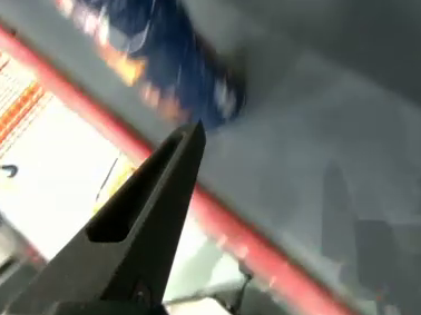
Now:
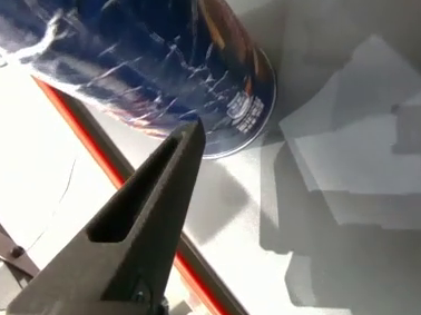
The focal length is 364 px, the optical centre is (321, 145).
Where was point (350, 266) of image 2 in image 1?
[292, 174]
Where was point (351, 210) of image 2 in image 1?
[289, 143]
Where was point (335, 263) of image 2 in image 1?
[283, 174]
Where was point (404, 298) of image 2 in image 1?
[328, 185]
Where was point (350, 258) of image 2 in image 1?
[292, 170]
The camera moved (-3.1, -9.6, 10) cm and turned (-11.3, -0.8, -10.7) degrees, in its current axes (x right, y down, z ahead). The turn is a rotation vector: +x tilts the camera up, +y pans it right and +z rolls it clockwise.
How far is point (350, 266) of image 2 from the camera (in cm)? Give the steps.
Match in image 1: (292, 174)
Lens distortion: small
Corrected for the turn = (292, 174) rotated by (11.3, 0.8, 10.7) degrees = (299, 97)
Disparity in y = 97 - 266 = -169 px
Pixels from centre = 97 - 145 = -48 px
Depth = (focal length * move down - pixels from centre * move ahead) / disparity = (364 * (-9.6) - (-48) * 10) / (-169) = (-3494.4 - (-480)) / (-169) = -3014.4 / (-169) = 17.8 cm
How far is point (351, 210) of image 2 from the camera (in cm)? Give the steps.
Match in image 1: (289, 143)
Lens distortion: small
Corrected for the turn = (289, 143) rotated by (11.3, 0.8, 10.7) degrees = (301, 65)
Disparity in y = 65 - 210 = -145 px
Pixels from centre = 65 - 145 = -80 px
Depth = (focal length * move down - pixels from centre * move ahead) / disparity = (364 * (-9.6) - (-80) * 10) / (-145) = (-3494.4 - (-800)) / (-145) = -2694.4 / (-145) = 18.6 cm
